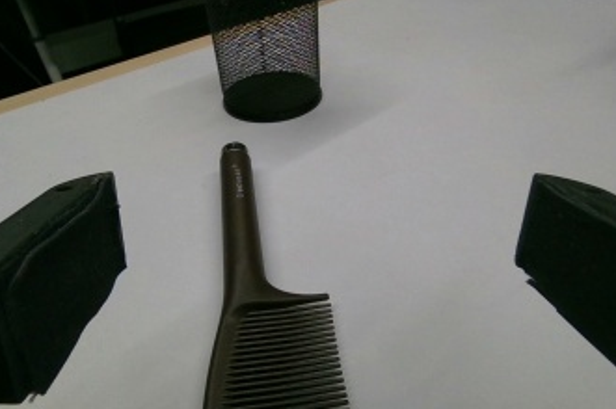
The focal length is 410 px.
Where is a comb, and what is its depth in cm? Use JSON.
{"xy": [257, 289], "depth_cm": 17.6}
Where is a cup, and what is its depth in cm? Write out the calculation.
Pixel: (265, 41)
Edges: (212, 43), (316, 41)
Size in pixels = √((316 - 212)² + (43 - 41)²) = 104 px
Real size ≈ 7.6 cm
Distance = focal length · real size / size in pixels = 410 · 7.6 / 104 = 30.0 cm
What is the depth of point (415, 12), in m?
0.50
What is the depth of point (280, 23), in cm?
27.0
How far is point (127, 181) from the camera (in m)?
0.26
